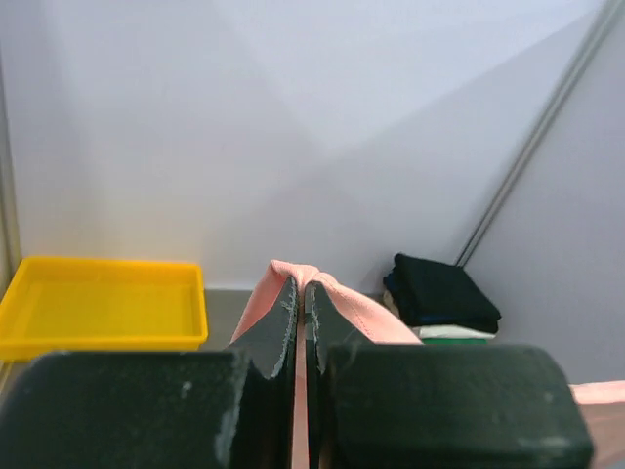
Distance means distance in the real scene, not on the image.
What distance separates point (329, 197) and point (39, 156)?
61.4 cm

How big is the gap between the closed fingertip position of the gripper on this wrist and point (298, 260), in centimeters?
89.9

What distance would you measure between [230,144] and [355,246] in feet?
1.493

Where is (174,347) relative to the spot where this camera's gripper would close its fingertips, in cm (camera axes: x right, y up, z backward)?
(-27.4, -20.2, -61.1)

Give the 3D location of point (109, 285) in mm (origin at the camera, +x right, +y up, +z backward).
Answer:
(-479, -116, -896)

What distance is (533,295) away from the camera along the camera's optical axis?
1006 mm

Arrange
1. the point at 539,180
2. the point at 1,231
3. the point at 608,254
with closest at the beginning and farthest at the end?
the point at 1,231 < the point at 608,254 < the point at 539,180

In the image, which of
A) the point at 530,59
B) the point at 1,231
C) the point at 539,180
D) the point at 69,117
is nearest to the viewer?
the point at 69,117

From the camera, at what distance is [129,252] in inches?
35.00

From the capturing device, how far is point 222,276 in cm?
100.3

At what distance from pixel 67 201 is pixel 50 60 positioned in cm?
27.4

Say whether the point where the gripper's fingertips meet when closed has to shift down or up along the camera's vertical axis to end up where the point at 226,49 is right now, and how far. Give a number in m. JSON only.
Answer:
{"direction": "up", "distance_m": 0.367}

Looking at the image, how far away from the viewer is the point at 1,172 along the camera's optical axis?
2.300 feet

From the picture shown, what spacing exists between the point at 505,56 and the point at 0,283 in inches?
47.41

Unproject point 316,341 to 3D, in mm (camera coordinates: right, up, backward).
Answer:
(1, -23, -84)

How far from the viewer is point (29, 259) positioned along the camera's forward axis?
81.5 centimetres

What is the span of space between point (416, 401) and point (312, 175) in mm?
895

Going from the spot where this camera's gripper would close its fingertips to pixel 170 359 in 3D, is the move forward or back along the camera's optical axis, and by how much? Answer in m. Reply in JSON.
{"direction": "back", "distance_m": 0.116}

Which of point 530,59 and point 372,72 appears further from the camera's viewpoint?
point 530,59

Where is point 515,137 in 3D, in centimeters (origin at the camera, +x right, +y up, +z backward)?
(54.3, 26.7, -102.4)

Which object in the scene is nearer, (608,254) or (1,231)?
(1,231)

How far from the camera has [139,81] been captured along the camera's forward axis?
699mm

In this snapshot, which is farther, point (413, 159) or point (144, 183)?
point (413, 159)

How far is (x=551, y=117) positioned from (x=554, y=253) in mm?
355

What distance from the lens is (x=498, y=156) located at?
3.433 feet

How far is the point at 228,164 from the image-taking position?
0.838 m

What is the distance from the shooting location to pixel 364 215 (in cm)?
102.7
